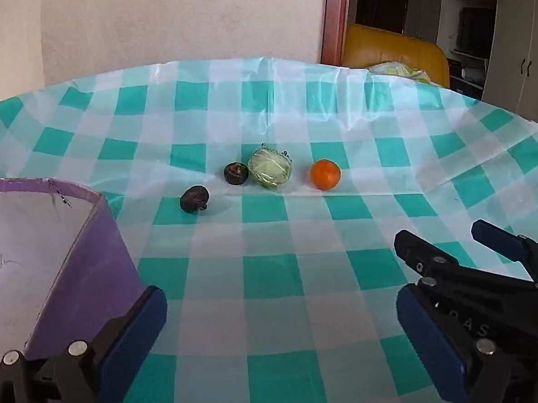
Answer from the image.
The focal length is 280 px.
the orange width (inches) = 1.7
distance between the dark fruit located at <194, 198> and the checked tablecloth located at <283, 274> (inches) = 5.8
the wrapped pale green fruit located at <270, 168> depth value (inches) = 15.3
camera-to-checked tablecloth distance (inches) = 10.9
which farther the yellow sofa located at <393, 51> or the dark fruit located at <194, 198> = yellow sofa
